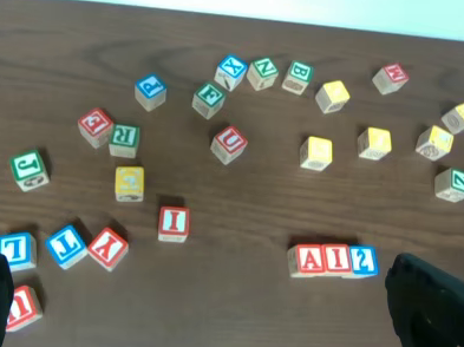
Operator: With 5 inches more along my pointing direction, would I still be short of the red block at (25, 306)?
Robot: Yes
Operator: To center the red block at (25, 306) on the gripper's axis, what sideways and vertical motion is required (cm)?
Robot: Left 15.8 centimetres, down 22.0 centimetres
